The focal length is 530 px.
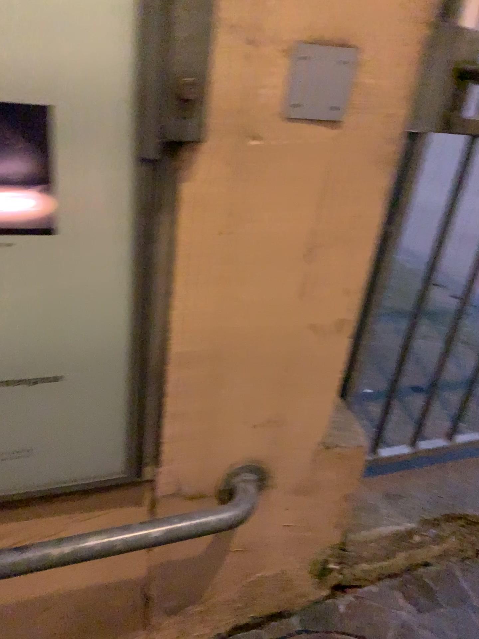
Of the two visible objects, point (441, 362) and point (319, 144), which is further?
point (441, 362)

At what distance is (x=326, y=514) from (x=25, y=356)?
756 mm

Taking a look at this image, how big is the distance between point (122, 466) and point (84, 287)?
342 mm

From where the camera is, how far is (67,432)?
818 mm

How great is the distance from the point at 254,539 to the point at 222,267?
652 mm

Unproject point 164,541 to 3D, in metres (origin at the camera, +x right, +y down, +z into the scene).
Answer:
(-0.13, 0.40, 0.92)

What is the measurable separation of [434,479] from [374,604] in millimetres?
358

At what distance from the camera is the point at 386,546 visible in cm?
135

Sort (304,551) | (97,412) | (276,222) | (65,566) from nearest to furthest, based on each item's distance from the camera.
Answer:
1. (276,222)
2. (97,412)
3. (65,566)
4. (304,551)

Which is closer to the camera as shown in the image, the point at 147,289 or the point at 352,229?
the point at 147,289

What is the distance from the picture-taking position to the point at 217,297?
0.79m

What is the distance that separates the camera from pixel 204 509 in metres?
0.93

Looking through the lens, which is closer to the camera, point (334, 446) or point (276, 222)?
point (276, 222)

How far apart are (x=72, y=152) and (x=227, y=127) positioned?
19 centimetres

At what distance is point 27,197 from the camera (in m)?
0.78

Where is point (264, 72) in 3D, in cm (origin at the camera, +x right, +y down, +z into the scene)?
(3, -30, 66)

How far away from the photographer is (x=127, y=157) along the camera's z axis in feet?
2.12

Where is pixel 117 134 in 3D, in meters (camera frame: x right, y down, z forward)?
(-0.14, -0.21, 0.63)

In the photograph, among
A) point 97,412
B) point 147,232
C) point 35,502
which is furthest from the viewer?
point 35,502

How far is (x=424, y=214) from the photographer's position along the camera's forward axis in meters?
2.78

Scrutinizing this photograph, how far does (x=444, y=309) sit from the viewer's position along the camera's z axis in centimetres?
249

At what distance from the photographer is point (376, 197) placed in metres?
0.80

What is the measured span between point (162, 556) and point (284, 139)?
0.82 m
